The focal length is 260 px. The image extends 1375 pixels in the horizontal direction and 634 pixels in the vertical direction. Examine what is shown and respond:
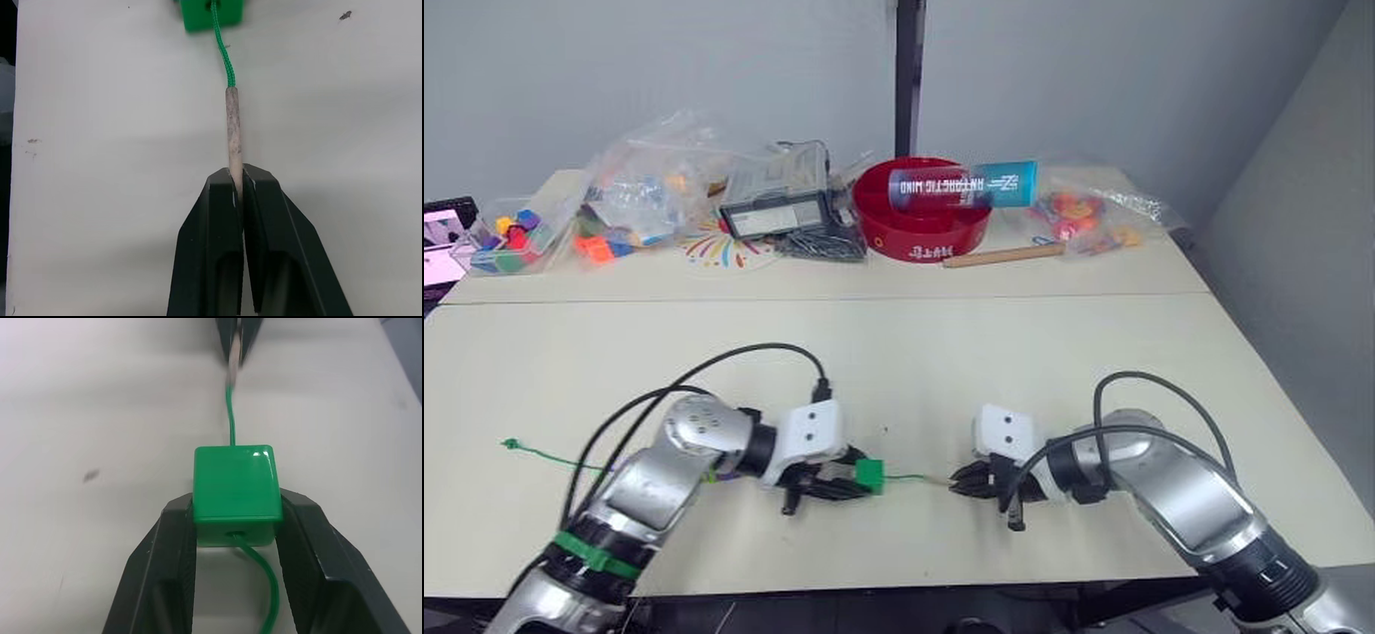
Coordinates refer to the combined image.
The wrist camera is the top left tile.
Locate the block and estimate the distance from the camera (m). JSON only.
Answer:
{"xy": [211, 13], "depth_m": 0.115}

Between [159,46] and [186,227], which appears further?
[159,46]

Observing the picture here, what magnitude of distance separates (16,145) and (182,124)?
73mm

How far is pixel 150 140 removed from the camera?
0.106 metres

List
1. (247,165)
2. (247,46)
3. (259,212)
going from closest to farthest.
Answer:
(259,212) < (247,165) < (247,46)

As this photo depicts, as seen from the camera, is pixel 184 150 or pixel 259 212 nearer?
pixel 259 212

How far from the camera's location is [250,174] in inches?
3.36

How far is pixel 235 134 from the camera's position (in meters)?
0.098

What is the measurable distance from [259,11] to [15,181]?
0.436ft

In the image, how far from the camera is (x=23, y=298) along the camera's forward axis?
3.61 inches

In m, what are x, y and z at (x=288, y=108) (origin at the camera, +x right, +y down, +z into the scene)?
(0.031, -0.020, 0.106)

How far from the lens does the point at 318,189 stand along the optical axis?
95 mm

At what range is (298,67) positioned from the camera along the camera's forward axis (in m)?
0.113

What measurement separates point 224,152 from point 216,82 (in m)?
0.033

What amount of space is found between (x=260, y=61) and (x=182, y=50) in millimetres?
36

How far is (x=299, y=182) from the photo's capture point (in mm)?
96

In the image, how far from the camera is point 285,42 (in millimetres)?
117

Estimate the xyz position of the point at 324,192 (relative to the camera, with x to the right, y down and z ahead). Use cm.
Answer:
(4.1, 1.3, 9.5)
